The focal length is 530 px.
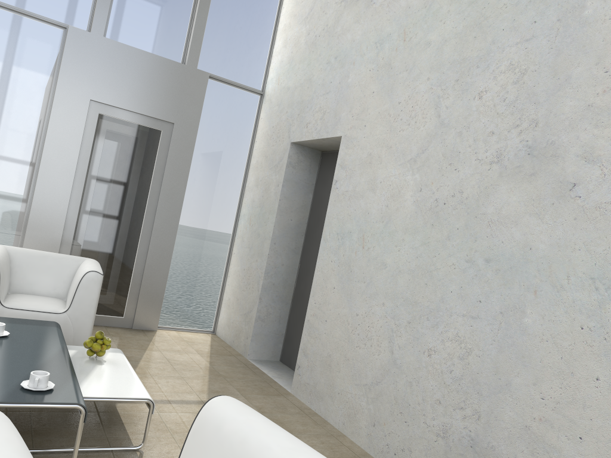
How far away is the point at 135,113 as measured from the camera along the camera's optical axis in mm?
5139

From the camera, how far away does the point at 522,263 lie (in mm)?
2584

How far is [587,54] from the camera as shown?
2488 mm

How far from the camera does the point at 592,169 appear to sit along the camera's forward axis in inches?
92.9

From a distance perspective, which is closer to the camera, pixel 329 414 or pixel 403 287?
pixel 403 287

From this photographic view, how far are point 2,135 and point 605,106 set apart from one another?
467cm

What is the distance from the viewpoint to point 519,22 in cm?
288

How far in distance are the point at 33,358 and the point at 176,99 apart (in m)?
3.29

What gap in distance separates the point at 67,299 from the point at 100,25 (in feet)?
8.40

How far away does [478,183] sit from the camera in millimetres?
2924

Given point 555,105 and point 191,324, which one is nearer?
point 555,105

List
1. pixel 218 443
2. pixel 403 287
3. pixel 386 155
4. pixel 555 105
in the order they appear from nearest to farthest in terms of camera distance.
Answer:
pixel 218 443 → pixel 555 105 → pixel 403 287 → pixel 386 155

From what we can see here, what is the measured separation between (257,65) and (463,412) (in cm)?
433

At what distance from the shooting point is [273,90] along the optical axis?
5624mm

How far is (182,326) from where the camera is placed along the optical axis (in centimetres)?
564

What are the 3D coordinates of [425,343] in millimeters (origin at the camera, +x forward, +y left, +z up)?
(3054, -691, -663)

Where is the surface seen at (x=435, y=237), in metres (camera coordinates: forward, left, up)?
(3.13, -0.77, -0.05)

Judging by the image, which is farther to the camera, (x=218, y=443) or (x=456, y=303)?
(x=456, y=303)

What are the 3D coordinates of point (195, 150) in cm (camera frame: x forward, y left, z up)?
(555, 115, 82)

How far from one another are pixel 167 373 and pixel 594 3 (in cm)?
364

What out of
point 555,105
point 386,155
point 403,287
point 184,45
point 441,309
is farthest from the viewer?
point 184,45

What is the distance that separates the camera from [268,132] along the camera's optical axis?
5.53 metres

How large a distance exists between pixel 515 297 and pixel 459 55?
5.07 ft
